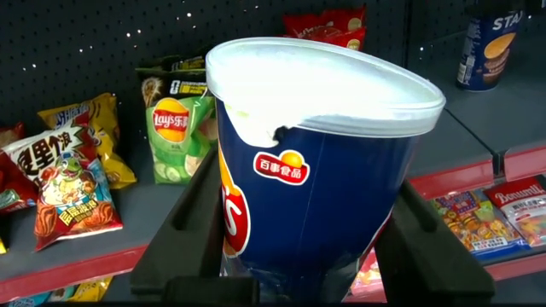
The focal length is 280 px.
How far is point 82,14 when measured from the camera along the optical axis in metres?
0.49

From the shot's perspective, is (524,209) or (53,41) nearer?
(53,41)

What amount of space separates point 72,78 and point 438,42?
76.1cm

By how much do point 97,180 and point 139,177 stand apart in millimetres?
82

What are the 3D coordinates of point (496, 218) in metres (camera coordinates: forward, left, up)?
(0.705, -0.563, -0.160)

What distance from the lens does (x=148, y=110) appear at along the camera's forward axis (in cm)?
47.0

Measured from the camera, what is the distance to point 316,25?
0.50 metres

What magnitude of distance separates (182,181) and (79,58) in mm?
325

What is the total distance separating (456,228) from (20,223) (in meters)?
1.00

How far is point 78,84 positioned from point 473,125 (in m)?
0.74

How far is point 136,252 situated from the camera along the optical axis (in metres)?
0.44

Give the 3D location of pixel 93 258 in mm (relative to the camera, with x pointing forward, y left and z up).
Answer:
(456, 297, -170)

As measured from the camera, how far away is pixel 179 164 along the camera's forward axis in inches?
18.53

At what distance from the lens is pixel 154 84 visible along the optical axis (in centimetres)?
46.5

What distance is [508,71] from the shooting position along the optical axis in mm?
522

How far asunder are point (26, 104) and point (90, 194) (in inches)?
11.75

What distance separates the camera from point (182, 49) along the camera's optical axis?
546mm

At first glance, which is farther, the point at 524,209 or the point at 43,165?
the point at 524,209

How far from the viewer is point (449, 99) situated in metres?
0.50

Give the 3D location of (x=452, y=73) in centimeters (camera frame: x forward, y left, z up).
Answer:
(56.0, -35.9, 16.5)

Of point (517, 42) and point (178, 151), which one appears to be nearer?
point (178, 151)
